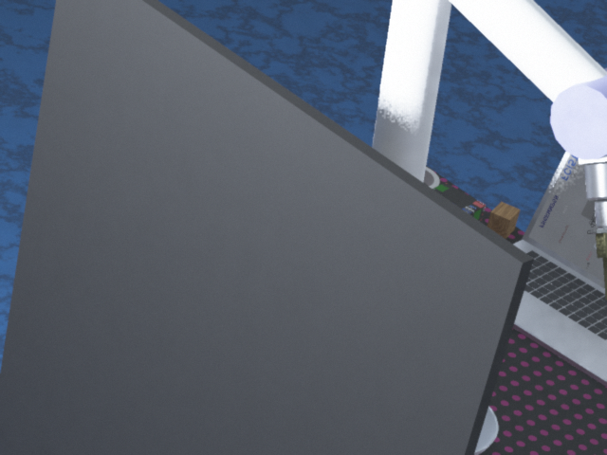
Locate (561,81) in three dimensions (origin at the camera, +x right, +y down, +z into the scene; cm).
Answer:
(35.2, -20.0, 280.4)

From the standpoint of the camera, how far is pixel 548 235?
338.4 cm

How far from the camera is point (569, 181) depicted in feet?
11.05

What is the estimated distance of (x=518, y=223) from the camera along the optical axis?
195.49 inches

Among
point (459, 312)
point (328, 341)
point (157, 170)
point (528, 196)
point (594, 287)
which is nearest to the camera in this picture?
point (459, 312)

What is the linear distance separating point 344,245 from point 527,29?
0.50 m

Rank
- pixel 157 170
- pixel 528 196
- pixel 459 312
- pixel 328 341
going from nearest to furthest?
pixel 459 312
pixel 328 341
pixel 157 170
pixel 528 196

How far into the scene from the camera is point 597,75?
9.213 feet

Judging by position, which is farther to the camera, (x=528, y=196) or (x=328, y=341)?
(x=528, y=196)

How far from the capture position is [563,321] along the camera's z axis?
3.22m

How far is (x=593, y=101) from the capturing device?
2.78 m

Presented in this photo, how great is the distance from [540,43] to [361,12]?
303.1 cm

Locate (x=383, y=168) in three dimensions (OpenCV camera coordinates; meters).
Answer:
(0.094, -0.069, 2.403)

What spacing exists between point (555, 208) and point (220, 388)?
87.4 cm

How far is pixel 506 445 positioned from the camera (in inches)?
115.24

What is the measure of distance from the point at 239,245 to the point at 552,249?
2.949ft

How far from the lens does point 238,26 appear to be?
5.58m

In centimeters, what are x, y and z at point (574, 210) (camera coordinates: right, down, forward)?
(44.4, -2.7, 336.1)

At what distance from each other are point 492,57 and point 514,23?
294.4 cm

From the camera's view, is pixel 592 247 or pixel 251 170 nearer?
pixel 251 170

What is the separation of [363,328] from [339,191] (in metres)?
0.17

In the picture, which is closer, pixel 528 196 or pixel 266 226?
pixel 266 226

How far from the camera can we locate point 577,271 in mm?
3354
